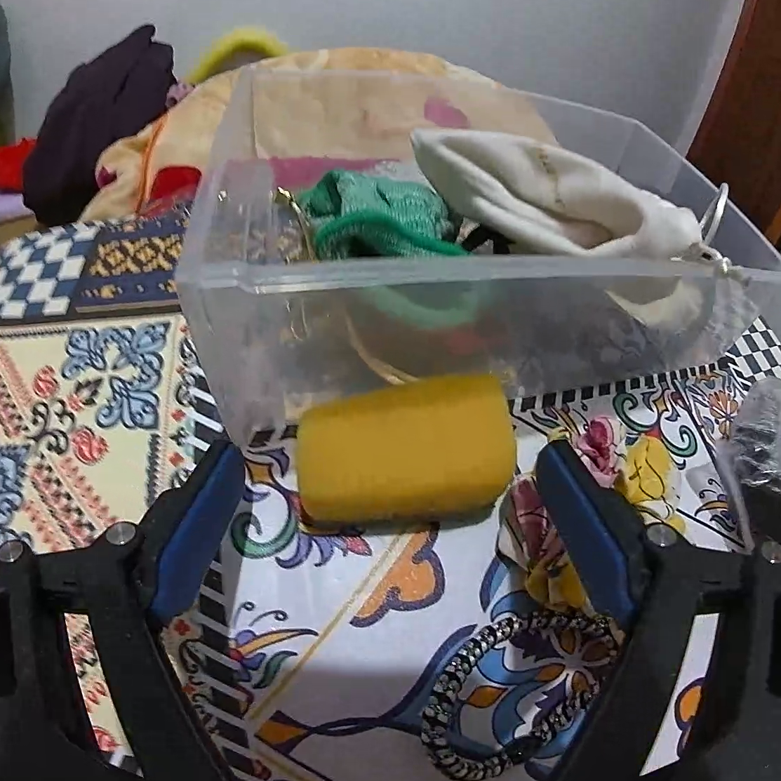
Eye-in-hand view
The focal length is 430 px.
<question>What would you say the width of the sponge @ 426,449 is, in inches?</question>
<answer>Approximately 1.5in</answer>
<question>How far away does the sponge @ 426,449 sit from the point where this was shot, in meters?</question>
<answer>Approximately 0.112m</answer>
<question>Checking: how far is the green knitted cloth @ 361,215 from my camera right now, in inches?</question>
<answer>Approximately 4.6in</answer>
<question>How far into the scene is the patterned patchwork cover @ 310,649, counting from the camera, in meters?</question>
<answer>Approximately 0.097m</answer>
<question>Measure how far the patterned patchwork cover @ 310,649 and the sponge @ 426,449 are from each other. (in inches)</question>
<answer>Approximately 2.7in</answer>
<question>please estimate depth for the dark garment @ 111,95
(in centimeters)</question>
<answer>Approximately 53.4cm</answer>
